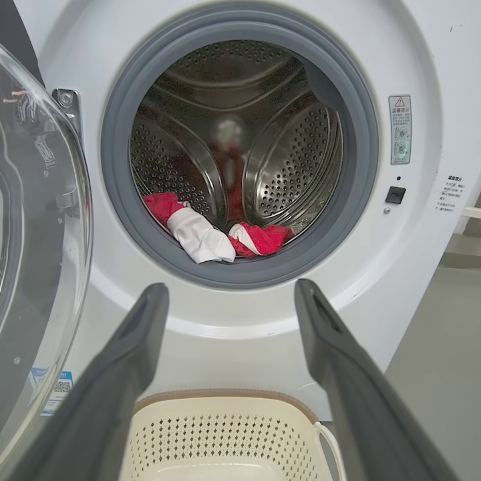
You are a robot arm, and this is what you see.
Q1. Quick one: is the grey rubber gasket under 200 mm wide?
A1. no

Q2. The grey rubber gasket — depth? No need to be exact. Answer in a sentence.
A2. The distance from the camera to the grey rubber gasket is 310 mm.

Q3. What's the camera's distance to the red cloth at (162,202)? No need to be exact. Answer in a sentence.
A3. The range from the camera to the red cloth at (162,202) is 490 mm.

